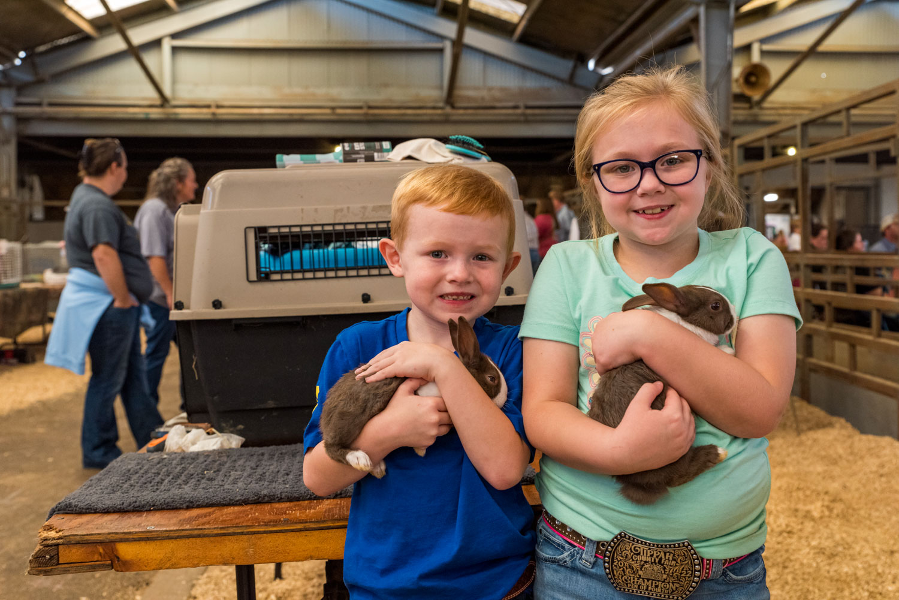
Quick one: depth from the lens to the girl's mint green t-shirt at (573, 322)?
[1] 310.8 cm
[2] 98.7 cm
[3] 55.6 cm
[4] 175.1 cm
2
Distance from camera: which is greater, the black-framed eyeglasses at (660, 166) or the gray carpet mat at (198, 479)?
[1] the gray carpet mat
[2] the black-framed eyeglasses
1
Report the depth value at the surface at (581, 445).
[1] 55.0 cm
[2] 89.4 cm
2
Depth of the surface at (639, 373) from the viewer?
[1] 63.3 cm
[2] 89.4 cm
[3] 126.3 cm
2
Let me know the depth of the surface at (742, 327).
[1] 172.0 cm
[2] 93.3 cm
2
